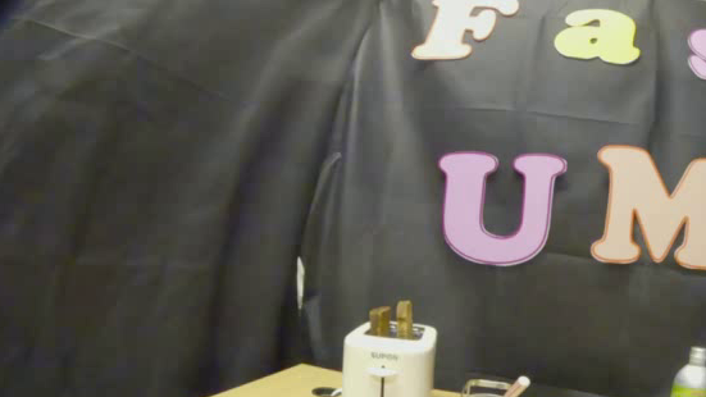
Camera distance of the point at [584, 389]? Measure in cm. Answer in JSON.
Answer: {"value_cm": 72.2}
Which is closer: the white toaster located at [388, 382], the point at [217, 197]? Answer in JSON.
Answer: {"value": "white toaster located at [388, 382]"}
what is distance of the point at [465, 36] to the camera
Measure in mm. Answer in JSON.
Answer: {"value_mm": 1059}
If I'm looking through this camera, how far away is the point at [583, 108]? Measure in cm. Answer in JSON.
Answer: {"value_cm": 87.4}
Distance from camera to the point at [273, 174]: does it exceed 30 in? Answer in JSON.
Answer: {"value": true}
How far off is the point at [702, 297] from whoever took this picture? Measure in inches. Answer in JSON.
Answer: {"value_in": 25.4}
